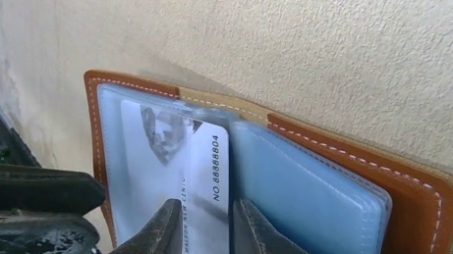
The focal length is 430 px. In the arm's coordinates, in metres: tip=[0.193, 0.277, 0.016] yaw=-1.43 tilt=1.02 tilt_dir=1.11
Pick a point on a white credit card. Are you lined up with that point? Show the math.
White credit card: at (175, 145)
Going straight down, the gripper lands at: (209, 206)
Gap right in the image ≈ -0.018 m
Gap up in the image ≈ 0.019 m
Image right, in the arm's axes = (cos(yaw), sin(yaw)) = (cos(-1.43), sin(-1.43)) = (0.140, -0.990)
Image up, in the arm's axes = (-sin(yaw), cos(yaw)) = (0.990, 0.140)
Move = gap right × image right + gap up × image up = -0.018 × (0.140, -0.990) + 0.019 × (0.990, 0.140) = (0.016, 0.020) m
Goal = tip + move = (0.193, 0.277) + (0.016, 0.020) = (0.209, 0.297) m
Length of the move = √(0.016² + 0.020²) = 0.026 m
Lined up (within 0.02 m)? 0.026 ≥ 0.02, so no
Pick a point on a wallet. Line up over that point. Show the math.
Wallet: at (363, 205)
Going straight down, the gripper lands at: (209, 206)
Gap right in the image ≈ 0.060 m
Gap up in the image ≈ 0.027 m
Image right, in the arm's axes = (cos(yaw), sin(yaw)) = (cos(-1.43), sin(-1.43)) = (0.140, -0.990)
Image up, in the arm's axes = (-sin(yaw), cos(yaw)) = (0.990, 0.140)
Move = gap right × image right + gap up × image up = 0.060 × (0.140, -0.990) + 0.027 × (0.990, 0.140) = (0.035, -0.056) m
Goal = tip + move = (0.193, 0.277) + (0.035, -0.056) = (0.228, 0.221) m
Length of the move = √(0.035² + (-0.056)²) = 0.066 m
Lined up to begin with (within 0.02 m)? 0.066 ≥ 0.02, so no
